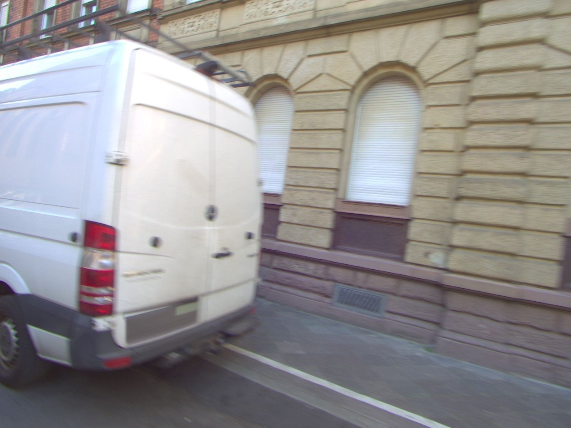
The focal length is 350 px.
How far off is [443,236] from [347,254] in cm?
137

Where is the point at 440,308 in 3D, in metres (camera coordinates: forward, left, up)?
(4.76, -2.07, -1.22)

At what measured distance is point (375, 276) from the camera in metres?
5.18

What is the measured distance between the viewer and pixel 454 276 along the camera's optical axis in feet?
14.8

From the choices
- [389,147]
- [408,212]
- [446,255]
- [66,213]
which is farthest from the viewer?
[389,147]

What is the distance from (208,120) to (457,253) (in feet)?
11.4

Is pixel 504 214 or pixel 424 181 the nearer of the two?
pixel 504 214

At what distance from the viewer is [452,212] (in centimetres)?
477

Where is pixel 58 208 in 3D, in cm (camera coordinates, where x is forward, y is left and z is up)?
(234, 154, 4)

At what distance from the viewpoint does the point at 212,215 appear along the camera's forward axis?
288cm

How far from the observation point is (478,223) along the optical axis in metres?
4.42

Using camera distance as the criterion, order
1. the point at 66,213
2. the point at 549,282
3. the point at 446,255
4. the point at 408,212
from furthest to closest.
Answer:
the point at 408,212, the point at 446,255, the point at 549,282, the point at 66,213

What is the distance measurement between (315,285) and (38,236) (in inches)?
157

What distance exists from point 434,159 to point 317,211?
73.0 inches

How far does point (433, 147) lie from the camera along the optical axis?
16.3ft

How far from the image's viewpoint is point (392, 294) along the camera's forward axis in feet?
16.6

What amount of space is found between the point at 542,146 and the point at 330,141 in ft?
8.96

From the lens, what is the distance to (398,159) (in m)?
5.49

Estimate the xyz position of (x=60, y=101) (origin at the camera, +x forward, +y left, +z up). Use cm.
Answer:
(248, 160, 77)

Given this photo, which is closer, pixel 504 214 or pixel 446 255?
pixel 504 214

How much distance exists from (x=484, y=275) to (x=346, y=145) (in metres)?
2.67

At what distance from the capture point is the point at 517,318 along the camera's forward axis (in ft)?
13.8
